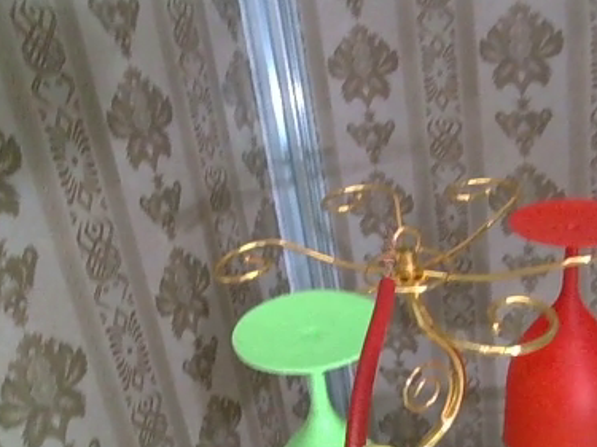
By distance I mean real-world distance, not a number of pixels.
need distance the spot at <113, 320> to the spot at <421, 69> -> 33.7 centimetres
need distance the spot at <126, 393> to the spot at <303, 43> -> 35.0 centimetres
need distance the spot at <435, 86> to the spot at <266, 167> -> 17.5 centimetres
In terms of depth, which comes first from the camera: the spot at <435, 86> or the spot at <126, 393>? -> the spot at <126, 393>
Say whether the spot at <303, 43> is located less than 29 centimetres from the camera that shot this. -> no
